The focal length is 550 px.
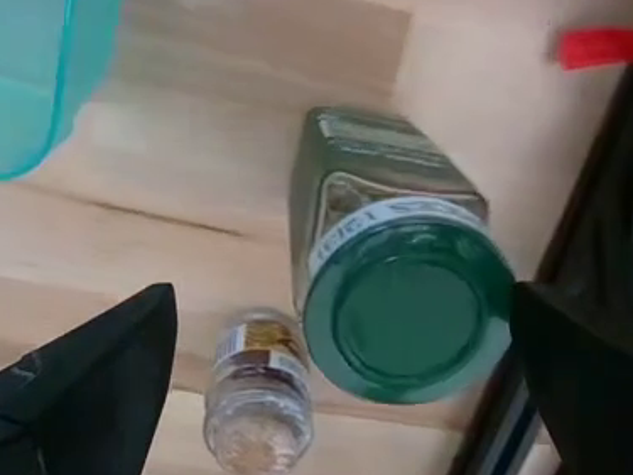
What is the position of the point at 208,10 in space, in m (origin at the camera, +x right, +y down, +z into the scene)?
(-0.037, -0.078, 0.186)

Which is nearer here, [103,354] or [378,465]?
[103,354]

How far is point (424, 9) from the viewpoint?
0.189m

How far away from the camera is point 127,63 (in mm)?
192

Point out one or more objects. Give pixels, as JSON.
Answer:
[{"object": "upright green-lidded glass jar", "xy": [400, 289]}]

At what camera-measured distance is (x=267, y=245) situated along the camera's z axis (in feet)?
0.751

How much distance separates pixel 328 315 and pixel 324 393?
0.162 m

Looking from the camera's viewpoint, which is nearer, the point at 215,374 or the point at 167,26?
the point at 167,26

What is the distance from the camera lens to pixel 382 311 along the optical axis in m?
0.114

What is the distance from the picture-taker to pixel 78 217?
21.9 centimetres

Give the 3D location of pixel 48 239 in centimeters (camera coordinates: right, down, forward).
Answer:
(-11.0, 0.1, 22.2)

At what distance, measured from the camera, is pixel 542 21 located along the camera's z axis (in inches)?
7.59

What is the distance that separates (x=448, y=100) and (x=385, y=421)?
160 mm

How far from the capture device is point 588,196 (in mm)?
220

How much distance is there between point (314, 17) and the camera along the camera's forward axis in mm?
189

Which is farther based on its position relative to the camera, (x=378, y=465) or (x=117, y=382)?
(x=378, y=465)

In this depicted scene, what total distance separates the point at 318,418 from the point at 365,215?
0.598 feet

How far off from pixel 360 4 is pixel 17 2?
0.117 meters
